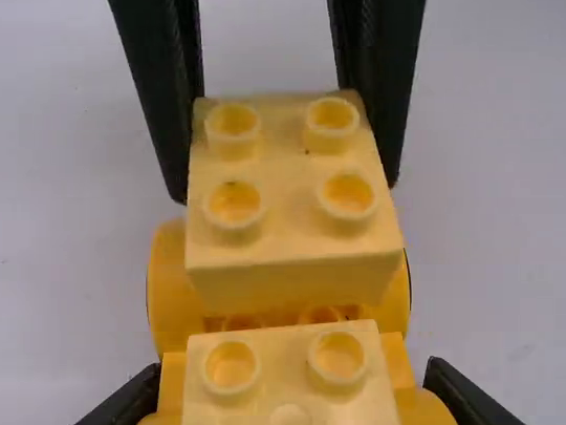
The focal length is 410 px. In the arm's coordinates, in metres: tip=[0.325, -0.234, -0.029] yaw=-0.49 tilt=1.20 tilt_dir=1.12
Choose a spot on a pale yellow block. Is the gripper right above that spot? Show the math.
Pale yellow block: at (283, 403)
Going straight down, the gripper lands at: (296, 383)
Error right in the picture ≈ 0.001 m
Error up in the picture ≈ -0.015 m
Picture right, in the arm's axes = (cos(yaw), sin(yaw)) = (cos(-0.49), sin(-0.49)) = (0.882, -0.471)
Picture up, in the arm's axes = (-sin(yaw), cos(yaw)) = (0.471, 0.882)
Move = error right × picture right + error up × picture up = 0.001 × (0.882, -0.471) + (-0.015) × (0.471, 0.882) = (-0.006, -0.014) m
Goal = tip + move = (0.325, -0.234) + (-0.006, -0.014) = (0.319, -0.248) m
Distance to move = √((-0.006)² + (-0.014)²) = 0.015 m
Lined up (within 0.02 m)? 0.015 < 0.02, so yes
